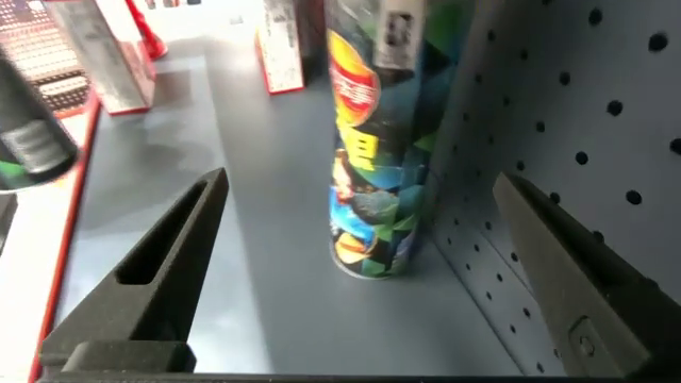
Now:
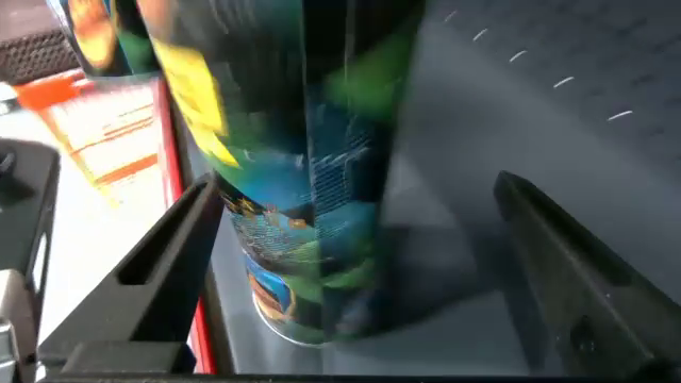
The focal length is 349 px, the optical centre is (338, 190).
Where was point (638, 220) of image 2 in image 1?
[431, 320]
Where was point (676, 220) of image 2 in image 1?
[463, 322]
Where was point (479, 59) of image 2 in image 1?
hidden
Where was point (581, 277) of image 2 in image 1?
on the gripper
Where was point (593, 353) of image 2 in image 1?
on the gripper
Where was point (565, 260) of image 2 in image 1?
on the gripper
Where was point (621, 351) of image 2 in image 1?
on the gripper
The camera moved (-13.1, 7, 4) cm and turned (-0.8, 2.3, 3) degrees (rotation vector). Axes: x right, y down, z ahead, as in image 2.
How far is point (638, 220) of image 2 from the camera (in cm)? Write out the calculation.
Match in image 1: (431, 320)
Lens distortion: small
Without the rotation = (431, 320) rotated by (0.8, -2.3, -3) degrees = (422, 309)
Disparity in x = 422 - 638 = -216 px
Pixels from centre = 422 - 338 = 84 px
Depth = (focal length * move right - pixels from centre * move ahead) / disparity = (349 * (-13.1) - 84 * 4) / (-216) = (-4571.9 - 336) / (-216) = -4907.9 / (-216) = 22.7 cm
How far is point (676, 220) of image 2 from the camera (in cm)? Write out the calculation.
Match in image 1: (463, 322)
Lens distortion: small
Without the rotation = (463, 322) rotated by (0.8, -2.3, -3) degrees = (453, 308)
Disparity in x = 453 - 676 = -223 px
Pixels from centre = 453 - 338 = 115 px
Depth = (focal length * move right - pixels from centre * move ahead) / disparity = (349 * (-13.1) - 115 * 4) / (-223) = (-4571.9 - 460) / (-223) = -5031.9 / (-223) = 22.6 cm
